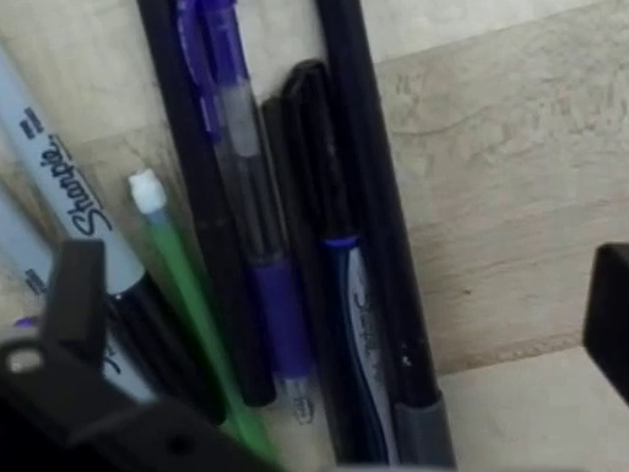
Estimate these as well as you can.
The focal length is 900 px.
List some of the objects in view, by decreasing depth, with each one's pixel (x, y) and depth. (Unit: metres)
1. green mechanical pencil: [242, 422], 0.252 m
2. black pen: [308, 135], 0.219 m

